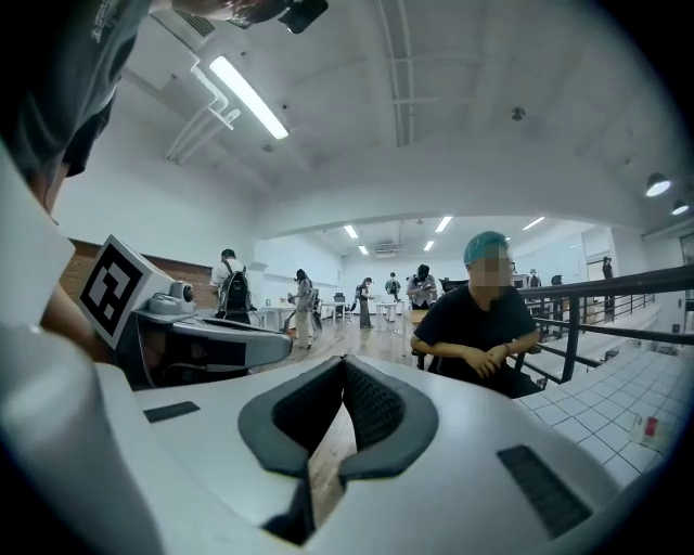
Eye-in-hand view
Query: Quick one: the spot at pixel (425,179) nearer the lens than the spot at pixel (312,351)?
Result: yes
Query: How far are the spot at pixel (312,351) and the spot at pixel (425,179) from each other? In metres, please. A rough figure will do. Just the number.
Result: 3.3
Query: Please report the distance between the lens and the spot at pixel (232,224). In metres, please. A rough figure will do. Just the number.
Result: 2.4
Query: Tell me the distance between the spot at pixel (437,191) and the spot at pixel (355,211). In metres, please. A rough figure will do. Just the number.
Result: 1.3
Query: How far is the spot at pixel (466,179) from where the picture was taken? In metres, please. A rough figure will do. Just the number.
Result: 1.9
